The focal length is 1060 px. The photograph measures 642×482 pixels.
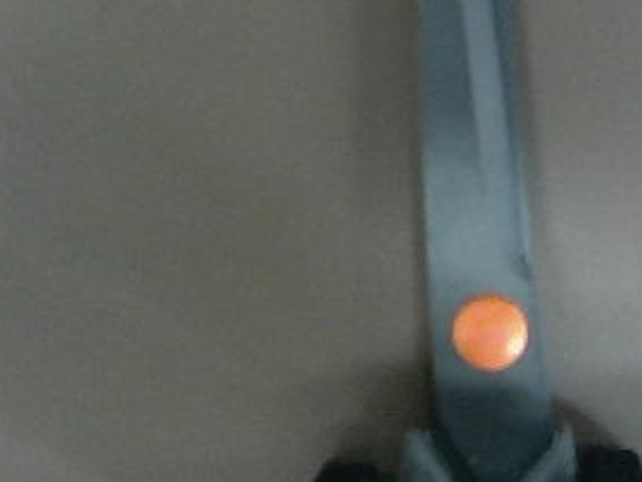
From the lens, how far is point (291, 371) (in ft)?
0.488

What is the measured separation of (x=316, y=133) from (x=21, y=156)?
0.127 ft

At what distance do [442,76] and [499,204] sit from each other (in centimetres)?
1.9

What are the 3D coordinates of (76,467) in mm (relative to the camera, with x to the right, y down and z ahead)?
(-33, 31, 152)

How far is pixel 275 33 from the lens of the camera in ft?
0.452

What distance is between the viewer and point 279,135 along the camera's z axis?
0.141 metres

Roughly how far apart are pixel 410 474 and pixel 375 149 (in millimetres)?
44

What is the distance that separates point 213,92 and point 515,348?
5.2 cm

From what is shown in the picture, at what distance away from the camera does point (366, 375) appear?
0.489 ft

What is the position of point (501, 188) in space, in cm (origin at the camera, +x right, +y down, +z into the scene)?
(2.4, -0.7, 13.8)

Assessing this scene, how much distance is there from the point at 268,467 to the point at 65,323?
0.034m

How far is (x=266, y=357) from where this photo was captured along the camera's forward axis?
14.8cm

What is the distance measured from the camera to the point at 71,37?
0.138 meters

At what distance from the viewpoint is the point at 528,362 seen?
0.142 metres

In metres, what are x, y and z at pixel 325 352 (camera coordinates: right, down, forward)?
(0.001, 0.015, 0.148)

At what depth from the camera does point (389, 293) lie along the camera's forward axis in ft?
0.480

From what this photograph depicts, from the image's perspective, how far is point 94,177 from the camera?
142mm
